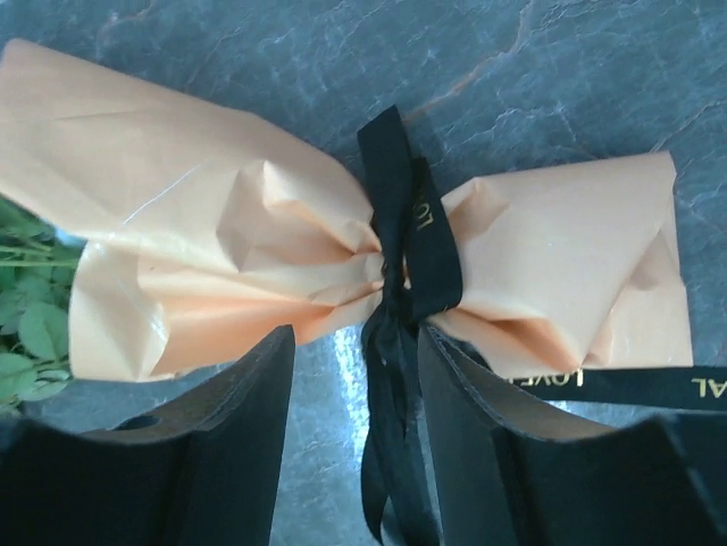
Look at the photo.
What's the depth of the spot at pixel (x=292, y=288) in this frame?
a) 0.544 meters
b) 0.347 meters
c) 0.142 meters
d) 0.222 meters
Answer:
d)
How do the spot at pixel (x=227, y=90) and the spot at pixel (x=418, y=215) compare, which is closer to the camera?
a) the spot at pixel (x=418, y=215)
b) the spot at pixel (x=227, y=90)
Answer:
a)
How far does the camera sit from the spot at pixel (x=483, y=123)?
a) 0.029 meters
b) 0.060 meters
c) 0.254 meters
d) 0.123 meters
Answer:
c)
what is distance of the spot at pixel (x=445, y=308) to the camera
a) 0.745 meters
b) 0.394 meters
c) 0.208 meters
d) 1.409 meters
Answer:
c)
